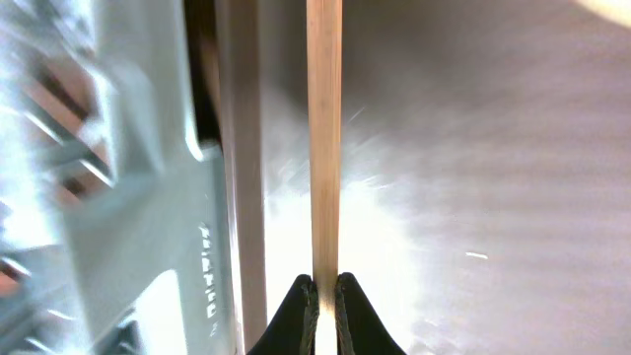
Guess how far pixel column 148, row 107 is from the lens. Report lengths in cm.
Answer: ~10.0 cm
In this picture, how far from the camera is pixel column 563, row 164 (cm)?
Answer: ~15.5 cm
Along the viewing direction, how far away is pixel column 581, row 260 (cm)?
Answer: ~17.1 cm
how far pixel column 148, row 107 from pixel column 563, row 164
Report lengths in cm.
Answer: ~18.2 cm
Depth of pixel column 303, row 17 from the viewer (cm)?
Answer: ~13.7 cm
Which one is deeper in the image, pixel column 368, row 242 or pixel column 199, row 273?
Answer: pixel column 368, row 242
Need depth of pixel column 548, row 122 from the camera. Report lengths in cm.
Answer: ~14.8 cm
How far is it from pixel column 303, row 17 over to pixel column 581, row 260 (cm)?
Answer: ~19.0 cm
